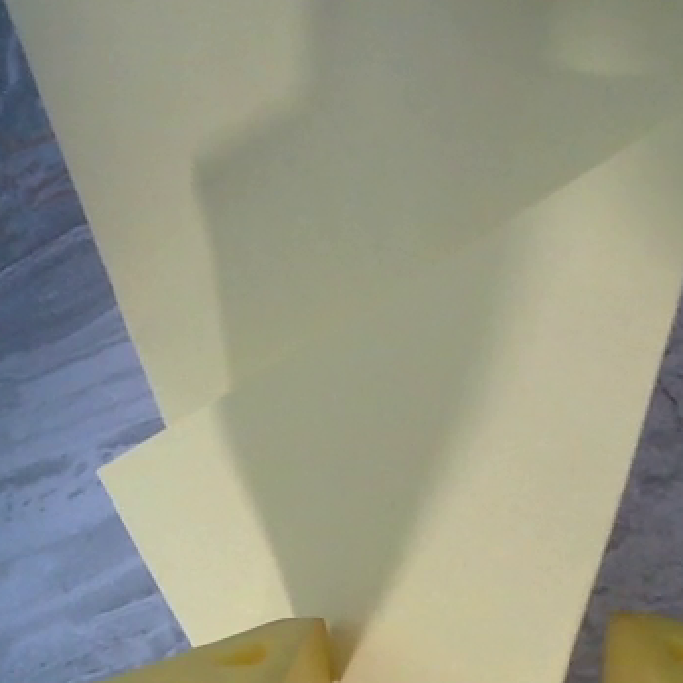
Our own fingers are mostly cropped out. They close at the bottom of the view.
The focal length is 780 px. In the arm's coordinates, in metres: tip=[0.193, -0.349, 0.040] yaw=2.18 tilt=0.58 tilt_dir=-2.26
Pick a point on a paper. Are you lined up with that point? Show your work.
Paper: pixel (267, 87)
Where the gripper would land: (461, 657)
Error right in the image ≈ -0.032 m
Error up in the image ≈ 0.081 m
Image right, in the arm's axes = (cos(yaw), sin(yaw)) = (cos(2.18), sin(2.18)) = (-0.572, 0.820)
Image up, in the arm's axes = (-sin(yaw), cos(yaw)) = (-0.820, -0.572)
Move = error right · image right + error up · image up = -0.032 · (-0.572, 0.820) + 0.081 · (-0.820, -0.572) = (-0.048, -0.073) m
Target = tip + move = (0.193, -0.349) + (-0.048, -0.073) = (0.145, -0.422) m
Length of the move = √((-0.048)² + (-0.073)²) = 0.087 m
Lined up (within 0.02 m)? 0.087 ≥ 0.02, so no
